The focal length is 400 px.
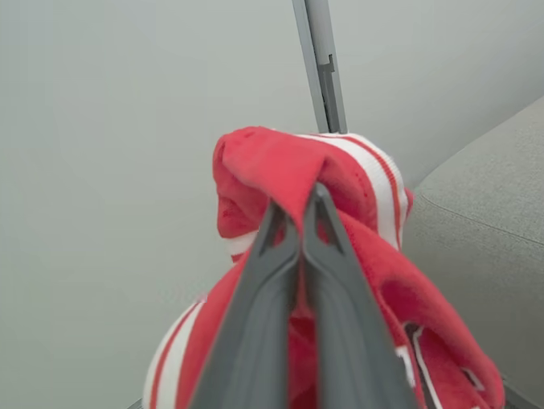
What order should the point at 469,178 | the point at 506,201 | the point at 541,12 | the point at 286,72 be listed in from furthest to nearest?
the point at 541,12 → the point at 286,72 → the point at 469,178 → the point at 506,201

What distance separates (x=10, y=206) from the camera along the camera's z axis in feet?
1.689

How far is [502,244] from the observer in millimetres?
429

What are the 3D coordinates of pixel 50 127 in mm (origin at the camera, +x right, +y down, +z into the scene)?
(-277, -97, 510)

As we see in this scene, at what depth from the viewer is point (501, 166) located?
19.77 inches

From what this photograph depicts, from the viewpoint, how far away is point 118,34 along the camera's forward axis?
515 mm

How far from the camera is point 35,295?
566mm

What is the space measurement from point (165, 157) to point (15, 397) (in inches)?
15.52

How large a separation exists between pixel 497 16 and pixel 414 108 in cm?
38.8

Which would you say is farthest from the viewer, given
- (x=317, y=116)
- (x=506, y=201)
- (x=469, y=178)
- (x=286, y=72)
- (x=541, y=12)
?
(x=541, y=12)

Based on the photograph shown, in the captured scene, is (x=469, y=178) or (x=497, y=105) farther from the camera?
(x=497, y=105)

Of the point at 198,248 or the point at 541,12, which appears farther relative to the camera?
the point at 541,12

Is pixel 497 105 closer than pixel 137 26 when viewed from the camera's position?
No

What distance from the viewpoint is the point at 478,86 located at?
0.996 metres

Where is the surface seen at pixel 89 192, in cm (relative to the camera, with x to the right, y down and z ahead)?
(-24.7, -1.8, 56.0)

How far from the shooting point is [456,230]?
1.578 ft

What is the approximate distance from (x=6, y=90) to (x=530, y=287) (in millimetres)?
636

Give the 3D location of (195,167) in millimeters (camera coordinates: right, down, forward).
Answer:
(-118, -60, 633)

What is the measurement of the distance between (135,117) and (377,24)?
1.641ft

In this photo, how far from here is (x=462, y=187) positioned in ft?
1.657

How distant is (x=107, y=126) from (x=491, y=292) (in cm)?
53.3

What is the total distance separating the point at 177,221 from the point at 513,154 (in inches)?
20.21

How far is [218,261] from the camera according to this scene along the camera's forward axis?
71.2 cm
